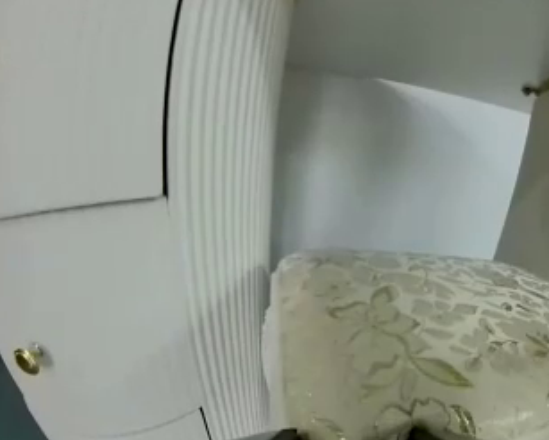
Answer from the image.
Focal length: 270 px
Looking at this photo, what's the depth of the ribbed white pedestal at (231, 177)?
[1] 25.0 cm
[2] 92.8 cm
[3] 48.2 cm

[1] 25.0 cm

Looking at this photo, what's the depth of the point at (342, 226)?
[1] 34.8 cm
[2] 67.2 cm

[2] 67.2 cm

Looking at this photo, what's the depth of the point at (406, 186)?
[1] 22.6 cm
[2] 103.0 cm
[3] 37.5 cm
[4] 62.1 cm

[4] 62.1 cm

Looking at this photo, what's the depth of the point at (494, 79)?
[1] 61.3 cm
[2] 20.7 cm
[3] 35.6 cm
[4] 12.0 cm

[3] 35.6 cm

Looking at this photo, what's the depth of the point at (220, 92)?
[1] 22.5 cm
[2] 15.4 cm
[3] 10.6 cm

[1] 22.5 cm

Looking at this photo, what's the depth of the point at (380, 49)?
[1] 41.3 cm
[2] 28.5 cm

[1] 41.3 cm

